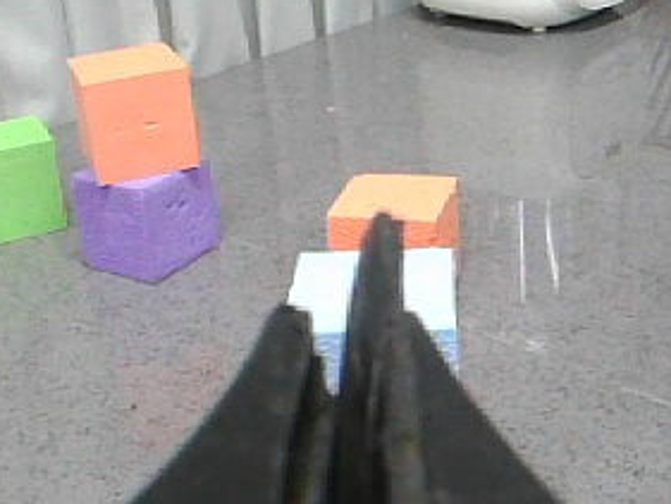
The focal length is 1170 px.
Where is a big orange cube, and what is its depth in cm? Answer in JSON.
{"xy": [132, 94], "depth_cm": 65.9}
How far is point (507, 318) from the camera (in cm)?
61.6
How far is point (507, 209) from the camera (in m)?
0.749
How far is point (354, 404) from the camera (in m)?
0.116
